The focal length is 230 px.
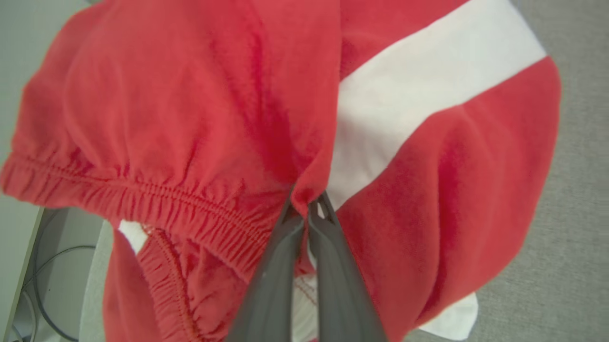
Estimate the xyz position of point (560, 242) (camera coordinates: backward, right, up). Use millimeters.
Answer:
(-111, 131, -40)

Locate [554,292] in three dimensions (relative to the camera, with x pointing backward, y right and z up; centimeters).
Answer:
(-10.8, 12.6, -6.4)

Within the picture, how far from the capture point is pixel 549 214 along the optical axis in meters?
0.114

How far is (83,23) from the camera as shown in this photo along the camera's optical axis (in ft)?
0.433

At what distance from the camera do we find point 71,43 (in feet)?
0.428

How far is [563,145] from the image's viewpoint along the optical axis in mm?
118

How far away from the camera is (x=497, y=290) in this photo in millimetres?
113

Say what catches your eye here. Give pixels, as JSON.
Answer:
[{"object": "gathered elastic waistband", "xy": [181, 204]}]

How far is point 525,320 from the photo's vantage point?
10.9 centimetres

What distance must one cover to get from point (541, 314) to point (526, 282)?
0.056 feet

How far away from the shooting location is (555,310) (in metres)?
0.107

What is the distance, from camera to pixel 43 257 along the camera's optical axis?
566mm
